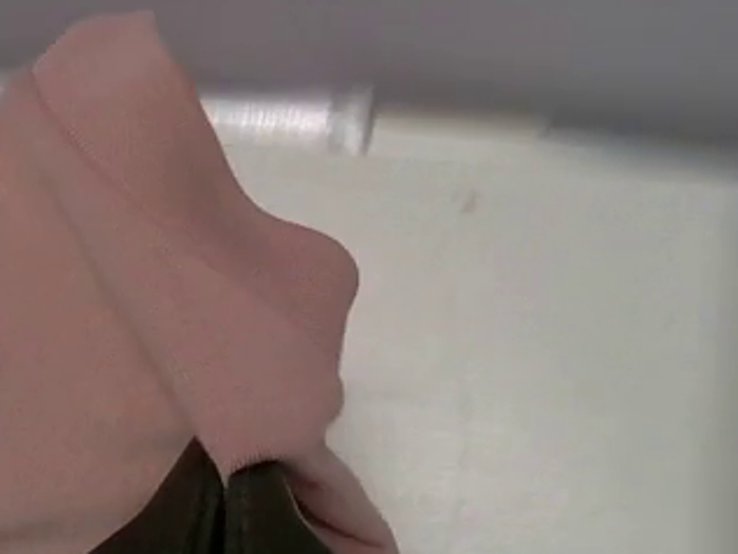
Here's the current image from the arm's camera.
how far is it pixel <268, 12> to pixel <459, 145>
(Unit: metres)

Approx. 0.106 metres.

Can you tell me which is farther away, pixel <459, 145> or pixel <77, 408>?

Pixel <459, 145>.

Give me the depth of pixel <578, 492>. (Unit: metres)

Approx. 0.370 metres.

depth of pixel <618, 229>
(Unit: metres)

Approx. 0.407 metres.

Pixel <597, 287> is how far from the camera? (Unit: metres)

Approx. 0.399 metres.

